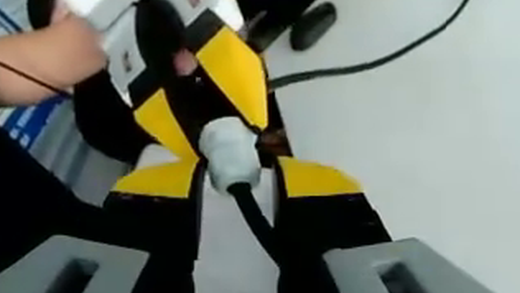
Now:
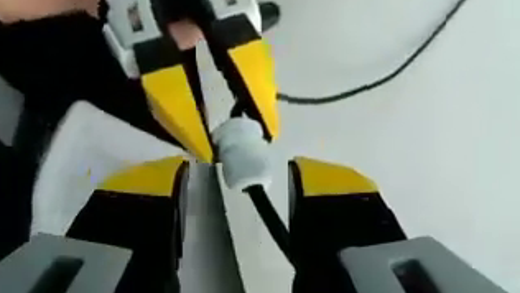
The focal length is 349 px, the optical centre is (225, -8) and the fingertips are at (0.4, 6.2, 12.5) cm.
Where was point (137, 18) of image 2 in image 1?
[128, 61]
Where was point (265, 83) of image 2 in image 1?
[244, 76]
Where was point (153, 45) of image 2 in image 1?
[141, 79]
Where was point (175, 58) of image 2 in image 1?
[157, 84]
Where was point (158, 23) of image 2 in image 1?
[144, 58]
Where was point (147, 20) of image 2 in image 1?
[134, 59]
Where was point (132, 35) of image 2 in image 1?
[126, 77]
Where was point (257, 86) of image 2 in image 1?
[232, 82]
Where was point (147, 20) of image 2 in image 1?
[134, 59]
